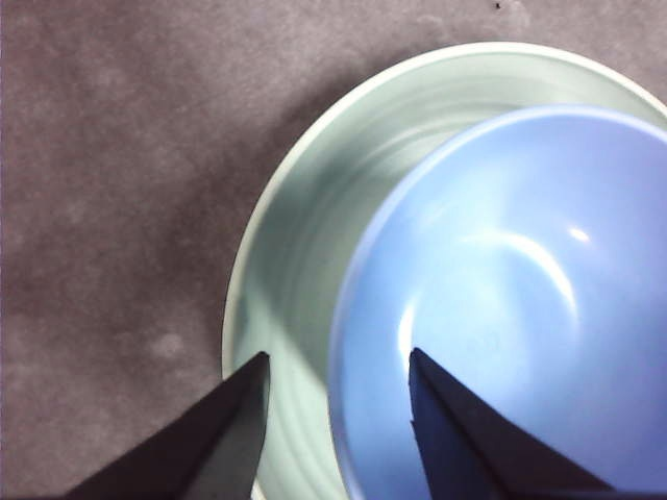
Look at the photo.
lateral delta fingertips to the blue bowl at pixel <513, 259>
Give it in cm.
right: 6.1
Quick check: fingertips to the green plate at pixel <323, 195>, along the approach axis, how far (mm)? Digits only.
46
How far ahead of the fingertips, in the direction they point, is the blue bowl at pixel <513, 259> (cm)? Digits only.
5.5
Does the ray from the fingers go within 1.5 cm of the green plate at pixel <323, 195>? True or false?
False.
